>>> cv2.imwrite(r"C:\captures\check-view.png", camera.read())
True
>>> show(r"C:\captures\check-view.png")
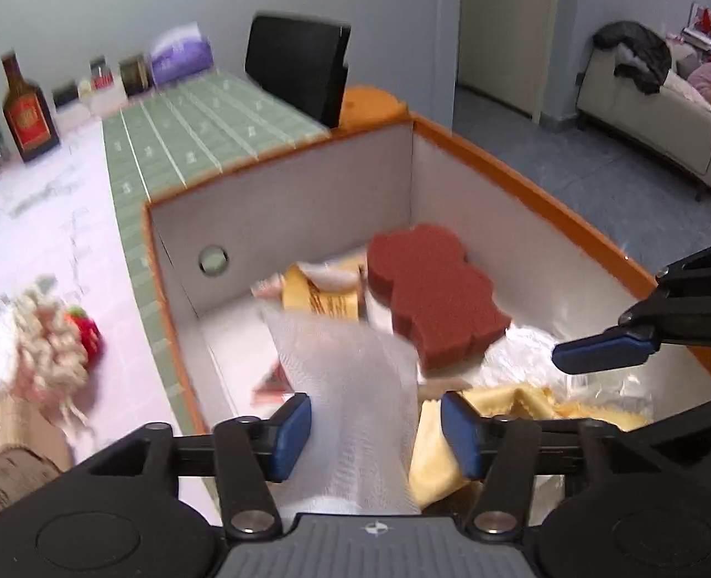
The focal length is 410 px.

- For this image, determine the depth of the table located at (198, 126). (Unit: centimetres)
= 60.3
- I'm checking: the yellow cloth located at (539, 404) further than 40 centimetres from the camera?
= no
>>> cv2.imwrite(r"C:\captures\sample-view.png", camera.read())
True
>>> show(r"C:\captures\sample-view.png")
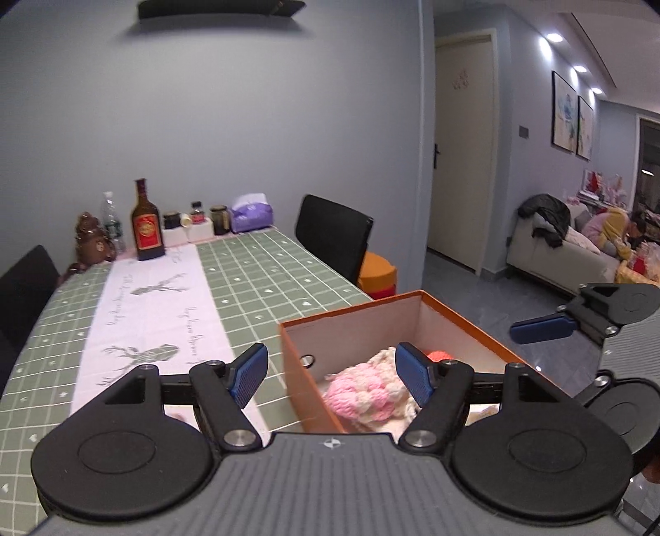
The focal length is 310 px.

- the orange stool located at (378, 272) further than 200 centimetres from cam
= no
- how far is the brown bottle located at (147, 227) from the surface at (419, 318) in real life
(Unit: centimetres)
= 81.1
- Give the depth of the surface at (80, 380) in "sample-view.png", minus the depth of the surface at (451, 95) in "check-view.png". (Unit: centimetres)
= -109.9
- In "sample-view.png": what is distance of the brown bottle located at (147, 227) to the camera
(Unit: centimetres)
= 80.9
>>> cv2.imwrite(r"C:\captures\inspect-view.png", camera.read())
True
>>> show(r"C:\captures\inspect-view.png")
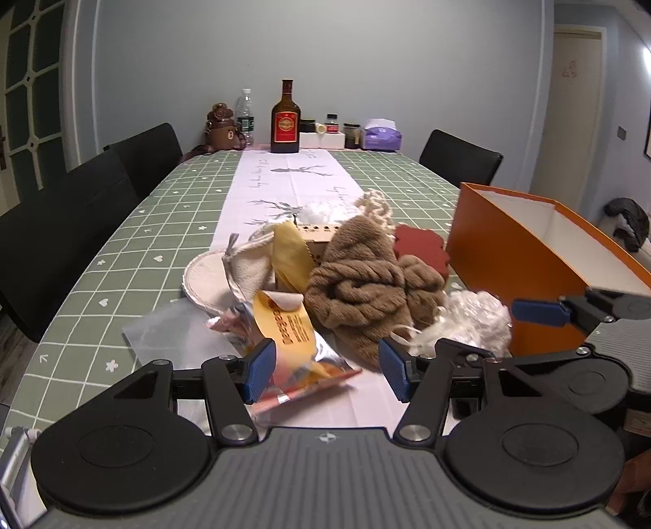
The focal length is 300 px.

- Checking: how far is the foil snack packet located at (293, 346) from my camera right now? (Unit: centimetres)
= 22.1
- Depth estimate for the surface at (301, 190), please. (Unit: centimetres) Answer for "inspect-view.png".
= 63.3
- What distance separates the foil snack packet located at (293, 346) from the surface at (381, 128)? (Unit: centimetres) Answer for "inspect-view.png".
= 107.2
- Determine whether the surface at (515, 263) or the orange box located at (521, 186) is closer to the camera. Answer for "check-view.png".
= orange box located at (521, 186)
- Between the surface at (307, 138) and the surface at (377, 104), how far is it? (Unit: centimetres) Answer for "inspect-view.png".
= 33.3
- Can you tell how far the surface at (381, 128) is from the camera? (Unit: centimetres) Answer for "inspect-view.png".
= 107.0
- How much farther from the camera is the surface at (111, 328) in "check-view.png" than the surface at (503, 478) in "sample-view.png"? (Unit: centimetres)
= 27.9
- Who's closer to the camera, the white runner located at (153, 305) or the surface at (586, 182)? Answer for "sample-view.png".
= white runner located at (153, 305)
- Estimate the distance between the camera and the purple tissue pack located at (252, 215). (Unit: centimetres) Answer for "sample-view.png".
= 105.8
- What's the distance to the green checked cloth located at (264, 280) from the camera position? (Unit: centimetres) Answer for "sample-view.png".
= 72.1
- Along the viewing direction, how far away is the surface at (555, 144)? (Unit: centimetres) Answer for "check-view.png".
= 202.2
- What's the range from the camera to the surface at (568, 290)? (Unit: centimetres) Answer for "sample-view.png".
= 188.3
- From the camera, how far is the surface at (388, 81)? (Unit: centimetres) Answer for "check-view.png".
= 127.7
